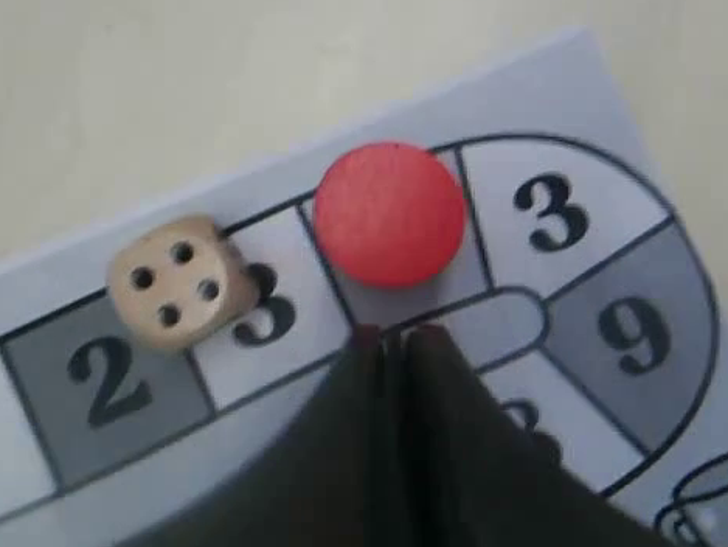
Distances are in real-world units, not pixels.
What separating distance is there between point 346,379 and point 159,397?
0.441ft

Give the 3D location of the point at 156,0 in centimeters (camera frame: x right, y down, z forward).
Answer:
(-6.0, -7.9, 22.2)

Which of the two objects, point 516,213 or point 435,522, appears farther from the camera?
point 516,213

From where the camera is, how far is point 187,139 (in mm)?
220

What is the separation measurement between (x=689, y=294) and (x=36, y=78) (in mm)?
196

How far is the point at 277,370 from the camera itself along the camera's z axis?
0.22 m

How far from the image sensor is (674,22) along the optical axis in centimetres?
21.7

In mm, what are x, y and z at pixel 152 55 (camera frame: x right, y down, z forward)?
(-61, -63, 222)

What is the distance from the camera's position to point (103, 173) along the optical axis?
0.22 meters

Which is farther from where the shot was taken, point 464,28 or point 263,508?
point 464,28

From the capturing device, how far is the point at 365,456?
0.08 metres

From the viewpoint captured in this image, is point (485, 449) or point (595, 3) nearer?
point (485, 449)

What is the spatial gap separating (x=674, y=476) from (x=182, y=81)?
178 millimetres

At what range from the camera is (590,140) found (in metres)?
0.22

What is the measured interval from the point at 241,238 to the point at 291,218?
1.5cm

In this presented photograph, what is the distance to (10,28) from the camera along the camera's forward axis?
223mm

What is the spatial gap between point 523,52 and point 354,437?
0.16m

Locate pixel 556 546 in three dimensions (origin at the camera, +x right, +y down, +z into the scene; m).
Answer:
(0.015, 0.021, 0.061)

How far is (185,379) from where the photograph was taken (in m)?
0.22

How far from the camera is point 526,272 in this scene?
216 mm

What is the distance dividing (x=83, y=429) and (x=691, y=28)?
20.7 cm
